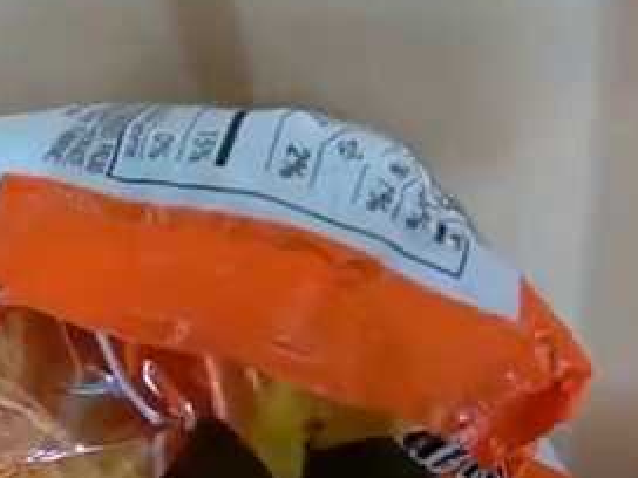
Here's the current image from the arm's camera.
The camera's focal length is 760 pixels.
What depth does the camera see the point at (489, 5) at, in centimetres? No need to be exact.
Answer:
8 centimetres
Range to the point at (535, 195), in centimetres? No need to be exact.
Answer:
10 centimetres
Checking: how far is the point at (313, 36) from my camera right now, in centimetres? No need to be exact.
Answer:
8 centimetres
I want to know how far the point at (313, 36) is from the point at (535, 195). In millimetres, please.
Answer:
33 millimetres
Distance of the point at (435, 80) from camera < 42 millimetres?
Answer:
nope
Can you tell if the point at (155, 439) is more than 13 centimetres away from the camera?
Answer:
nope
